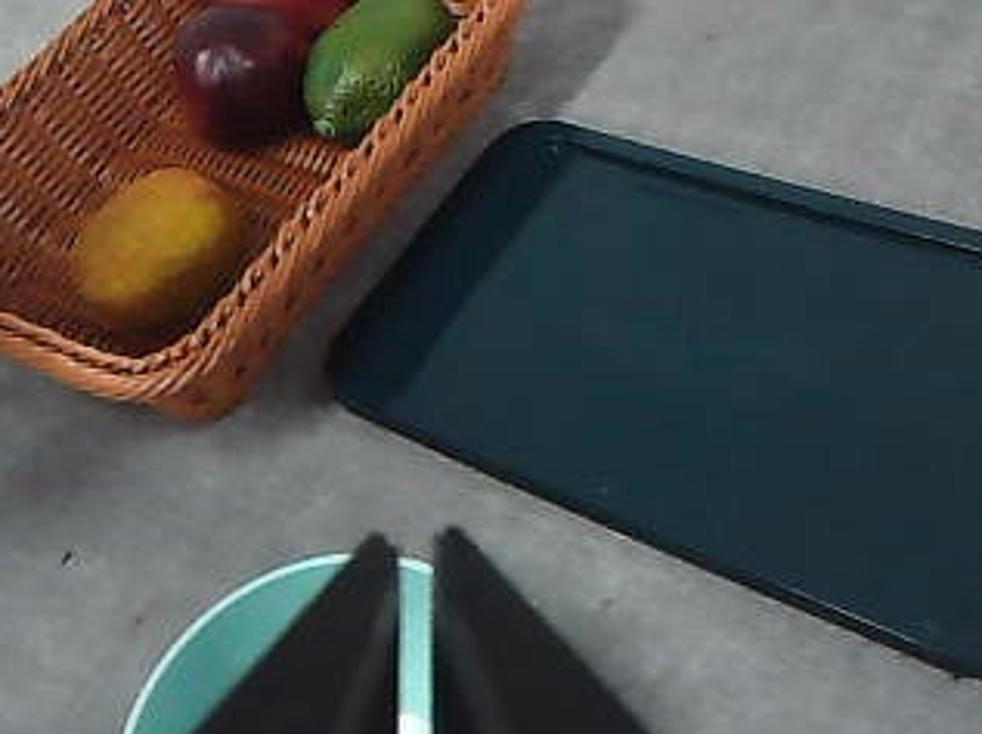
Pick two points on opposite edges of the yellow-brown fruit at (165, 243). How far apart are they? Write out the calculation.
Physical span ≈ 7.1 cm
Edges: (95, 314), (222, 187)
Apparent span = sqrt((222 - 95)^2 + (314 - 187)^2) = 180 px
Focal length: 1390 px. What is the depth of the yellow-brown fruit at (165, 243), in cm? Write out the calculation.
Depth = focal length * physical span / apparent span = 1390 * 7.1 / 180 = 54.8 cm
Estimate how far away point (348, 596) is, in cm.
10.8
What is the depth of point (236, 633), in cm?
41.3
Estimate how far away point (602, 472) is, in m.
0.478
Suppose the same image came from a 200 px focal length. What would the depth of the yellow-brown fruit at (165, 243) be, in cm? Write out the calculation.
Depth = focal length * physical span / apparent span = 200 * 7.1 / 180 = 7.9 cm
